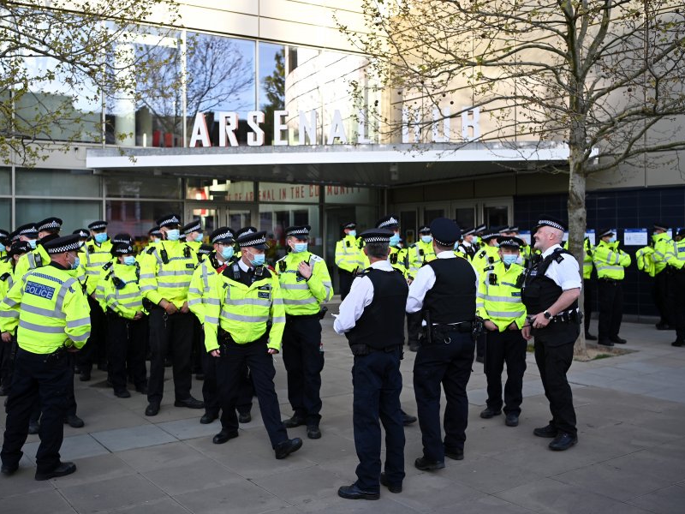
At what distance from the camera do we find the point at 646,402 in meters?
7.90

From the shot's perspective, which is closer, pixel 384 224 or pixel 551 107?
pixel 384 224

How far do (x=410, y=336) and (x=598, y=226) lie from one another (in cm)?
705

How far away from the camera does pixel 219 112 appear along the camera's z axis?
17417 millimetres

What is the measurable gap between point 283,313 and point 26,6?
7.24m

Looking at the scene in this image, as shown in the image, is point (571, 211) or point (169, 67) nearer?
point (571, 211)

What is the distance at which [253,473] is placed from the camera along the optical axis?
5507mm

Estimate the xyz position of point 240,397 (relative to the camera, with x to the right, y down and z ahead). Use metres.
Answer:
(-1.12, 1.55, 7.23)

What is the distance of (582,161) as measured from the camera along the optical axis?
10794 mm

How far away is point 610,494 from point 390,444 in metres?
1.70

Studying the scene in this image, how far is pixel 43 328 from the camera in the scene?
5489 mm

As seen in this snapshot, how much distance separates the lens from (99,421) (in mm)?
7164

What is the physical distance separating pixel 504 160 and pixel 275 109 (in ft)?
23.0

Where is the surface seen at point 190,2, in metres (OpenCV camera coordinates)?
(-3.89, -6.50, 16.85)

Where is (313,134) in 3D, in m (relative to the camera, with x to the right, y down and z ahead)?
(-0.70, -3.00, 16.06)

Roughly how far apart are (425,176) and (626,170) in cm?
522

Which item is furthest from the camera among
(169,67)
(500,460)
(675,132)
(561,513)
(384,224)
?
(169,67)

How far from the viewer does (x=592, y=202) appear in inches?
619

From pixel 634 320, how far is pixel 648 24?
23.4ft

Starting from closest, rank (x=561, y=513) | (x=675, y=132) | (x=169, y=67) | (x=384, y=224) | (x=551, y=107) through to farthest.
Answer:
(x=561, y=513), (x=384, y=224), (x=551, y=107), (x=675, y=132), (x=169, y=67)

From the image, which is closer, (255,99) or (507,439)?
(507,439)

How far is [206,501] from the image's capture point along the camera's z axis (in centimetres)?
490

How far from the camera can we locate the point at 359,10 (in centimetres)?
1903
